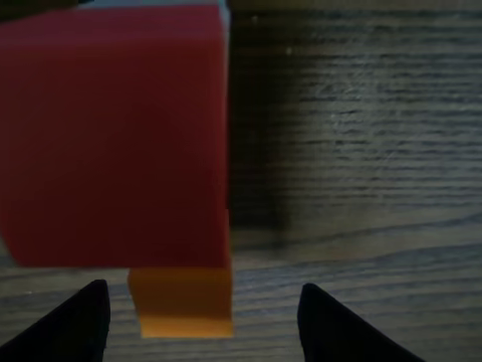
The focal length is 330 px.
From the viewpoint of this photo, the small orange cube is eight centimetres away.
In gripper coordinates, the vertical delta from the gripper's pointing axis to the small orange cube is one centimetre up.
